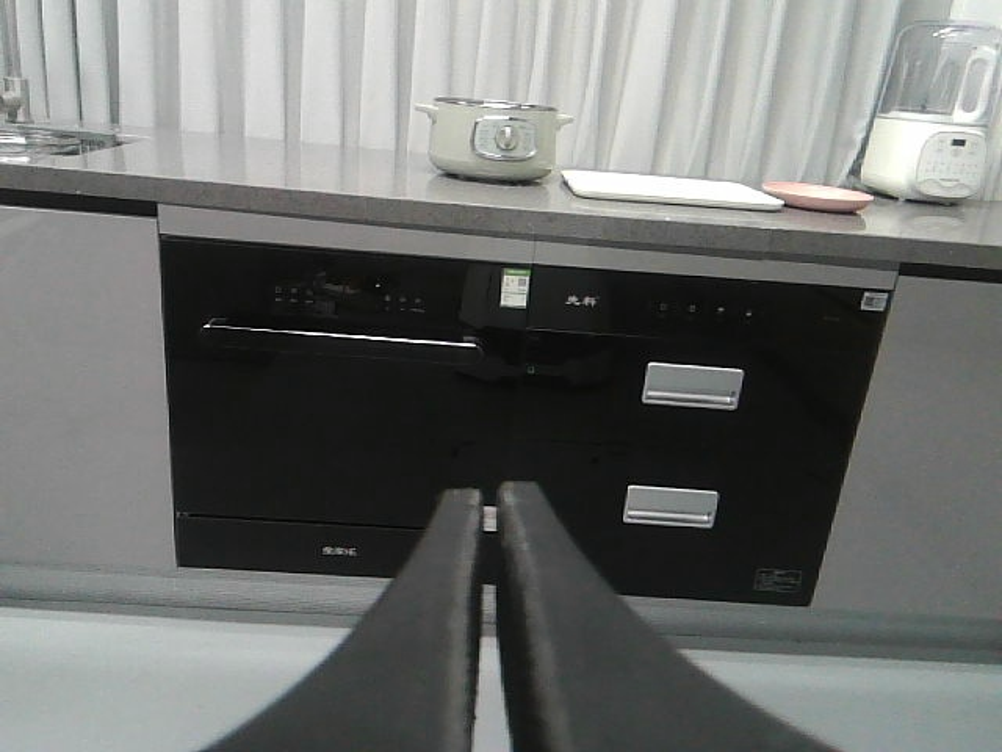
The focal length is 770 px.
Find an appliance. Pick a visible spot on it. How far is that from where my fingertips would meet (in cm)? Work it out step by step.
Where the fingertips would meet: at (483, 535), depth ≈ 12.0 cm
Appliance: at (680, 408), depth ≈ 134.5 cm
Forward = object depth − fingertip depth = 134.5 − 12.0 = 122.5 cm
Right of the fingertips ≈ 34.3 cm
Down from the fingertips ≈ 8.5 cm
Distance = √(forward² + right² + down²) = √(122.5² + 34.3² + 8.5²) = 127.5 cm
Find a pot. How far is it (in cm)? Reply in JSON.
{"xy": [492, 140], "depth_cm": 138.0}
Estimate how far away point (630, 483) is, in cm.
139.5
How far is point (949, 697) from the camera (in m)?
1.444
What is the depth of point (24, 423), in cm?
133.4
